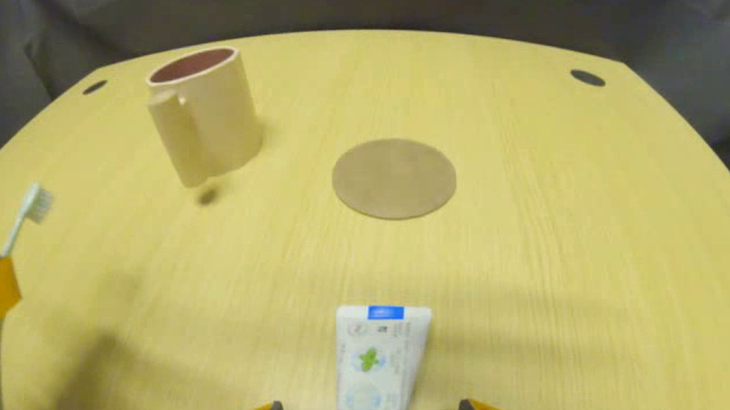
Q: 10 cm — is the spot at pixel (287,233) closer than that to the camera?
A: no
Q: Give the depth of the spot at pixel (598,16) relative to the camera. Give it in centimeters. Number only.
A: 45.7
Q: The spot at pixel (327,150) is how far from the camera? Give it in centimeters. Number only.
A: 29.7
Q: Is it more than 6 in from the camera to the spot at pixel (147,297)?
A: yes
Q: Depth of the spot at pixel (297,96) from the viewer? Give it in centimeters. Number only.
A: 37.7
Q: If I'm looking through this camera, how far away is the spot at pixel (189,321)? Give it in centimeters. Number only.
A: 18.3
